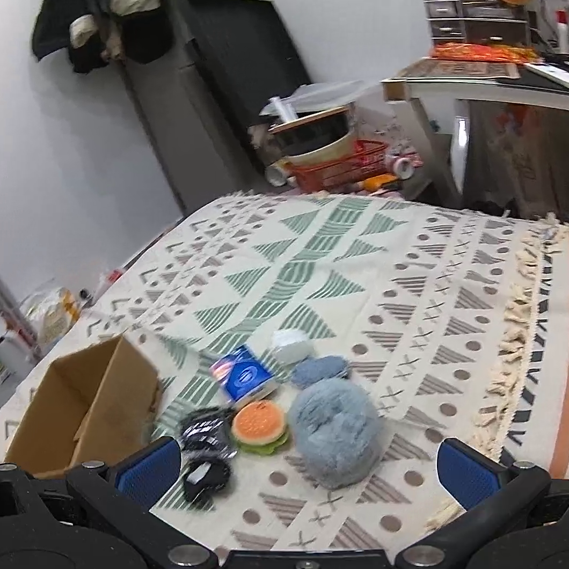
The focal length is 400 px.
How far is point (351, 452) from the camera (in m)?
0.315
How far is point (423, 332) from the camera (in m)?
0.452
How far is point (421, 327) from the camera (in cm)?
45.7
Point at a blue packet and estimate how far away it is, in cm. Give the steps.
Position in the image: (240, 375)
Edges: (223, 390), (261, 363)
Apparent size = √((261 − 223)² + (390 − 363)²) = 47 px
Actual size ≈ 5.0 cm
Distance from the camera = focal length × actual size / apparent size = 400 × 5.0 / 47 = 42.6 cm
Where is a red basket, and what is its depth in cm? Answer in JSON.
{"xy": [363, 165], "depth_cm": 75.1}
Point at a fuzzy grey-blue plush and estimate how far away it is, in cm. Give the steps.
Position in the image: (336, 426)
Edges: (316, 383), (359, 480)
Apparent size = √((359 − 316)² + (480 − 383)²) = 106 px
Actual size ≈ 9.4 cm
Distance from the camera = focal length × actual size / apparent size = 400 × 9.4 / 106 = 35.5 cm
